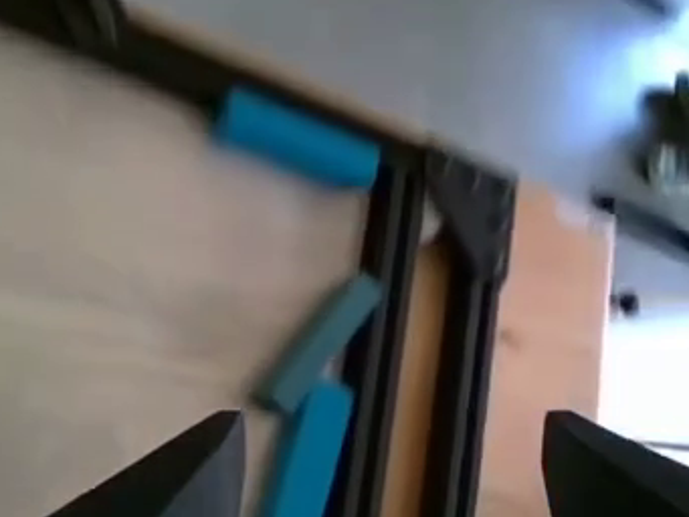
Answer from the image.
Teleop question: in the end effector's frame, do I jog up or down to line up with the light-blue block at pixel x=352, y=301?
down

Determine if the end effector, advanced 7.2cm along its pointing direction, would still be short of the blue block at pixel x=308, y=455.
yes

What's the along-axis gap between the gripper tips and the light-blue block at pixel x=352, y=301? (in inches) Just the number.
7.7

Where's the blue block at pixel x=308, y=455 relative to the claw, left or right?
left

